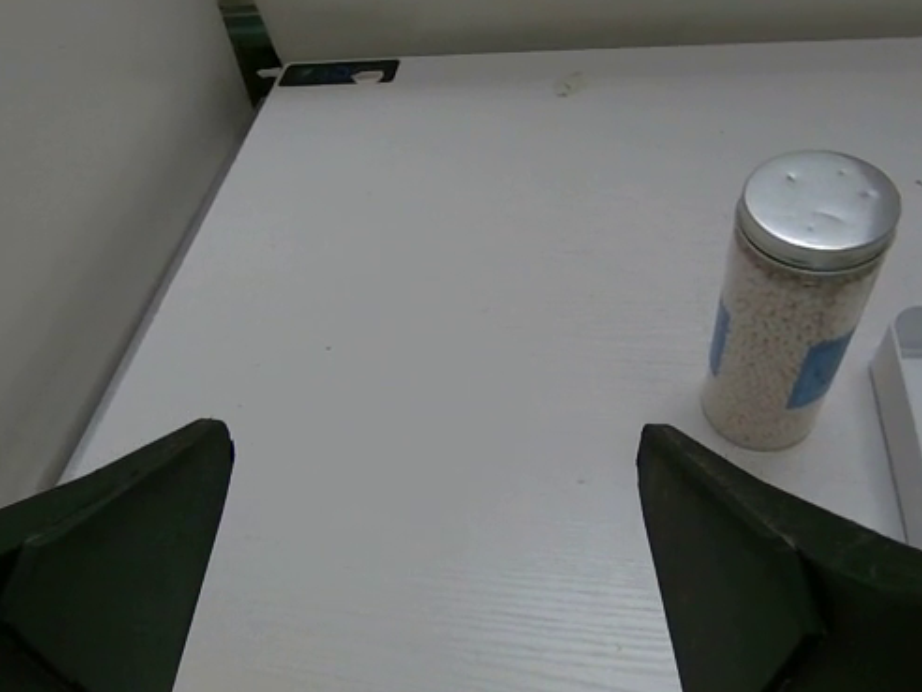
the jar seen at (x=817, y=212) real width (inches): 2.2
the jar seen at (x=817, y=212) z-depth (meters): 0.277
